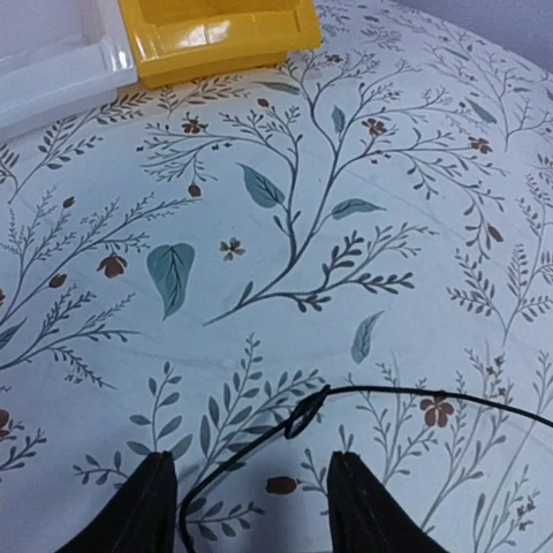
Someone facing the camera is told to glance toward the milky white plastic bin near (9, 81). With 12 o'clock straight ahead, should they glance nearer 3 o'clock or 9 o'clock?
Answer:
3 o'clock
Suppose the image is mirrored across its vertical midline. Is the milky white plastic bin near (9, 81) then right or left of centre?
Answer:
right
